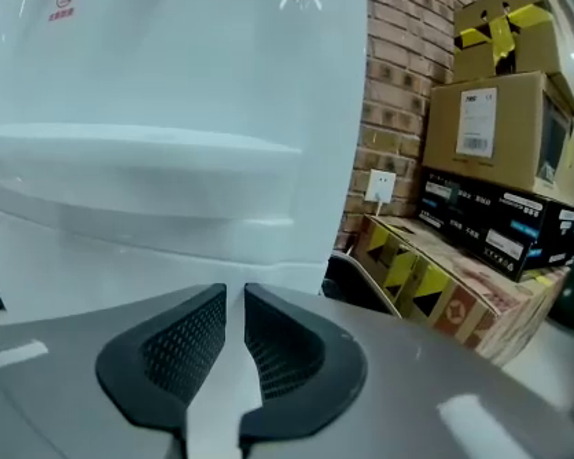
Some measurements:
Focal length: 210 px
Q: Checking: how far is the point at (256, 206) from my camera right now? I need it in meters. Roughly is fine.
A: About 0.09 meters
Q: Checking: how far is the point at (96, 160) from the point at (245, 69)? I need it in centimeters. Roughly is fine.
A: About 10 centimeters
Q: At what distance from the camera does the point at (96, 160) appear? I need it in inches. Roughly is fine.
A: About 3 inches
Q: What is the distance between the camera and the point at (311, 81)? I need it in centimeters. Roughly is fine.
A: About 9 centimeters
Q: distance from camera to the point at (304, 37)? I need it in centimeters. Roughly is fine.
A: About 8 centimeters
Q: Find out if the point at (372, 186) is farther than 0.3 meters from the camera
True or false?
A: True
